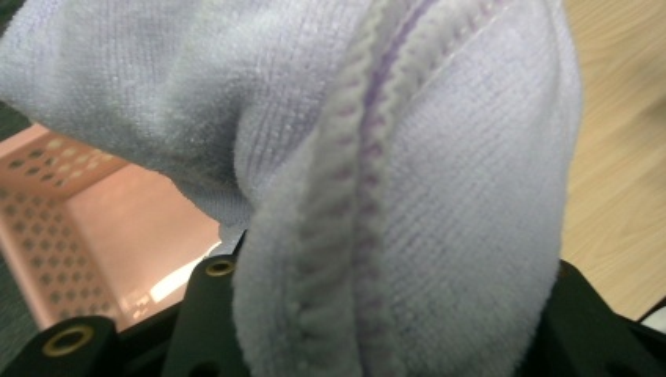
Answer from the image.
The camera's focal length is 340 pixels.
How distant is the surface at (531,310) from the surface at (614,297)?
39.9 centimetres
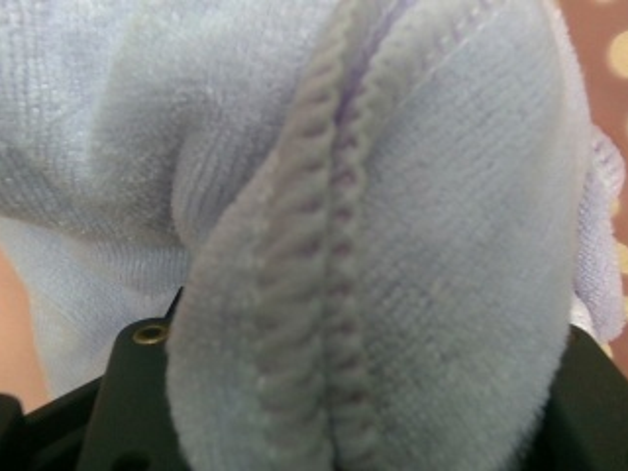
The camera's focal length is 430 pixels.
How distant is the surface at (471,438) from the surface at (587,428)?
1.5 centimetres
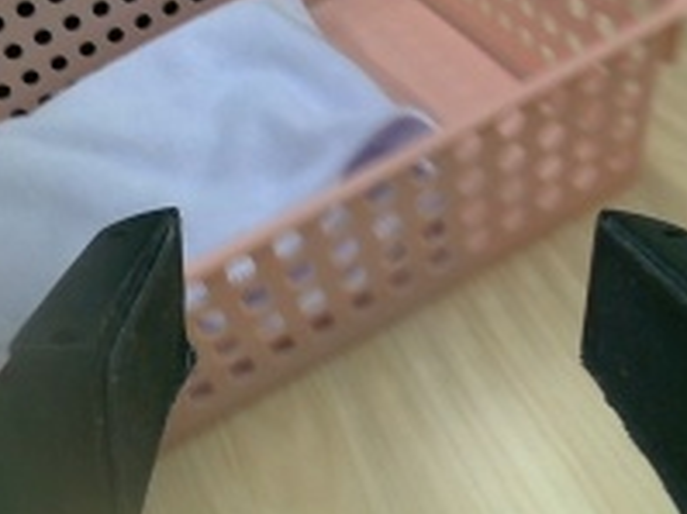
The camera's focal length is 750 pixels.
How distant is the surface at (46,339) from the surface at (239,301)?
15.3 centimetres
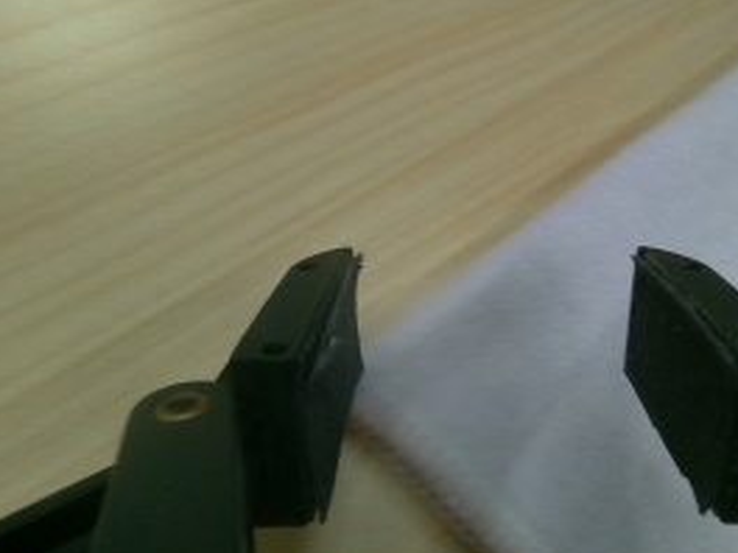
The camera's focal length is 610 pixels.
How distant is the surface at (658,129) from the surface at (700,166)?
1.6 centimetres
